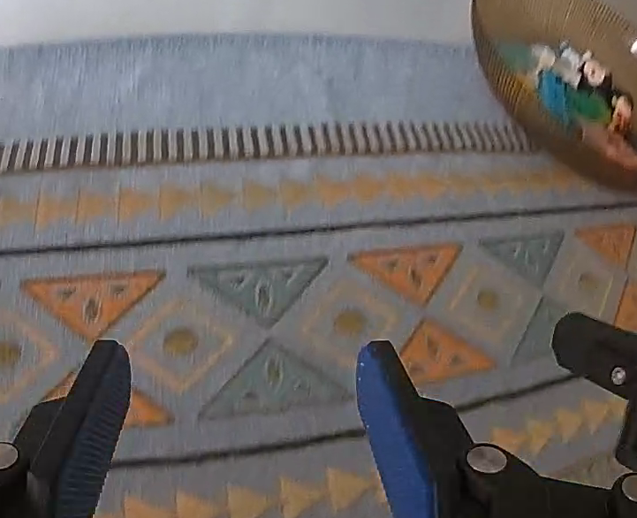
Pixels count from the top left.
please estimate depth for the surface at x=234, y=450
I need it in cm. It's 26.9 centimetres away.
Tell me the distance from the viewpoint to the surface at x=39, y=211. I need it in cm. 30.2 centimetres.
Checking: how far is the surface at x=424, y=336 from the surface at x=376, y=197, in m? Roughly 0.101 metres in a straight line.
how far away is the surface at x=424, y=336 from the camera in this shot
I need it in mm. I'd say 328 millimetres.
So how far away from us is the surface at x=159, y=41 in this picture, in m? 0.393 metres or so.
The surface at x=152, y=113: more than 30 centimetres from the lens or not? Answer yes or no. Yes.
